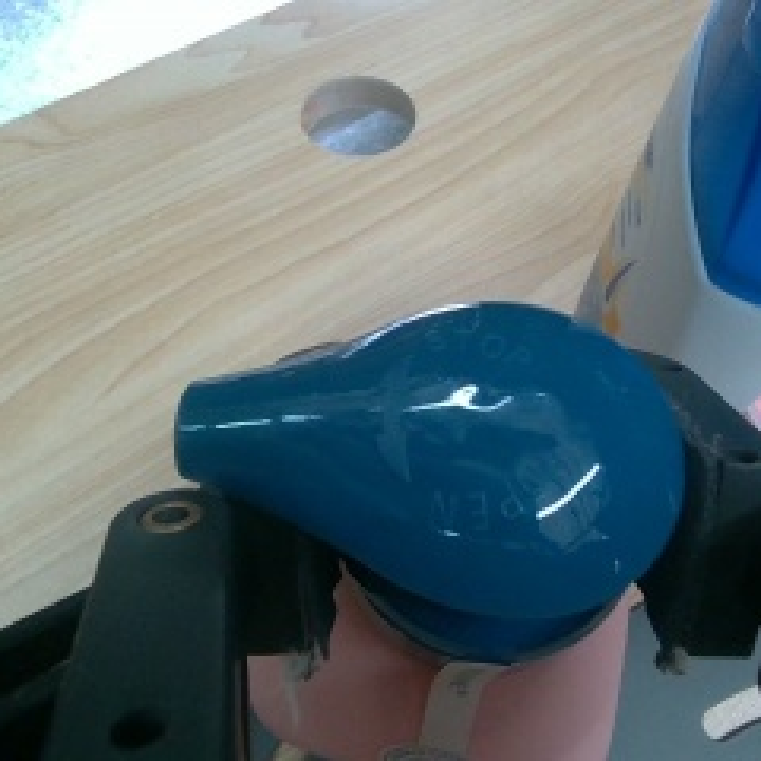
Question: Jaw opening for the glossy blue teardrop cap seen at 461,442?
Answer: 1.7 in

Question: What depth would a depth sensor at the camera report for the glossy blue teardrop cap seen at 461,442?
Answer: 2.9 in

